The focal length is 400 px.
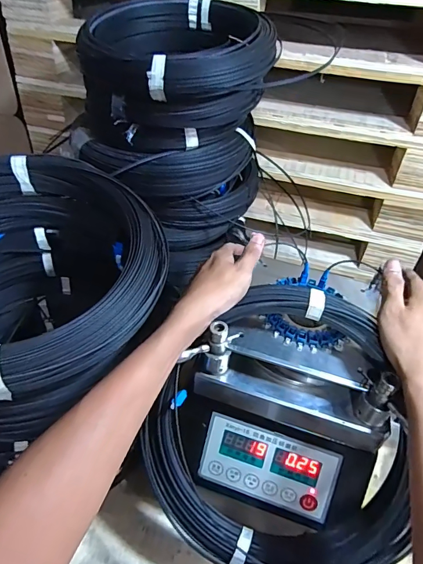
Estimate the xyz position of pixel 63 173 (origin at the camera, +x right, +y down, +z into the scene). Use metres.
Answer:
(-0.198, -0.146, 0.518)

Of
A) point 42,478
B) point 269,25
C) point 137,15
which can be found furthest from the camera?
point 137,15

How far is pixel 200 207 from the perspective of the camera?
2.208 ft

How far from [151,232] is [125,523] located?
39.9cm

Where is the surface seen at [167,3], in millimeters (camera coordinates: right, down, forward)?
(-80, -498, 683)

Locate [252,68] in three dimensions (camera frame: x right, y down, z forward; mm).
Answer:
(61, -320, 581)

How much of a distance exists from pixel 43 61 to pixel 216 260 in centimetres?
76.3

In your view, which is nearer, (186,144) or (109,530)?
(109,530)

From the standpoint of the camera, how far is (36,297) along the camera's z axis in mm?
665

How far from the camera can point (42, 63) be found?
88.7 centimetres

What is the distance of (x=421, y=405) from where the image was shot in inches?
13.46

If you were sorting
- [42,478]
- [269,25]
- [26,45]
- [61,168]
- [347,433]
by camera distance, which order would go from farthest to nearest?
[26,45], [269,25], [61,168], [347,433], [42,478]

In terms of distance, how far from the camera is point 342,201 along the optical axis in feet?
3.378

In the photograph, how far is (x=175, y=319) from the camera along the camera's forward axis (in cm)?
38.0

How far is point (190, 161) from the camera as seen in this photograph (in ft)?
2.078

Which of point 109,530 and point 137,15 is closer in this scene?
point 109,530

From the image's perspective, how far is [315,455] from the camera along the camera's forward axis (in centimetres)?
45.8

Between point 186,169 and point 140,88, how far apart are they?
14.4 centimetres

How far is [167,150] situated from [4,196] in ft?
0.805

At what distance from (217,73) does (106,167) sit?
229 millimetres

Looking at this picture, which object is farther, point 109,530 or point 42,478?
point 109,530

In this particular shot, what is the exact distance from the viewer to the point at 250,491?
479mm

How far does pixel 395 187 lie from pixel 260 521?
2.274ft
